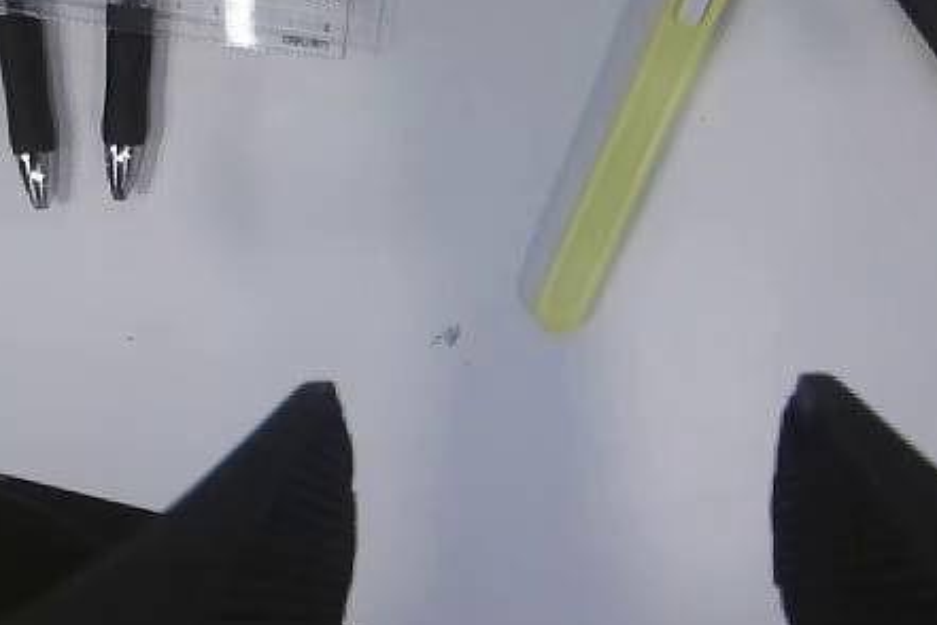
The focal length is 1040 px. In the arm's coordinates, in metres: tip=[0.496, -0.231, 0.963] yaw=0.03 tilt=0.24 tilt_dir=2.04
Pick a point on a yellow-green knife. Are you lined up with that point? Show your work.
Yellow-green knife: pixel (649, 124)
Going straight down, the gripper lands at: (604, 154)
Gap right in the picture ≈ 0.011 m
Gap up in the picture ≈ 0.009 m
Picture right, in the arm's axes = (cos(yaw), sin(yaw)) = (cos(0.03), sin(0.03)) = (1.000, 0.030)
Picture up, in the arm's axes = (-sin(yaw), cos(yaw)) = (-0.030, 1.000)
Move = gap right · picture right + gap up · picture up = 0.011 · (1.000, 0.030) + 0.009 · (-0.030, 1.000) = (0.011, 0.009) m
Goal = tip + move = (0.496, -0.231) + (0.011, 0.009) = (0.507, -0.222) m
Length of the move = √(0.011² + 0.009²) = 0.014 m
Lined up (within 0.02 m)? 0.014 < 0.02, so yes
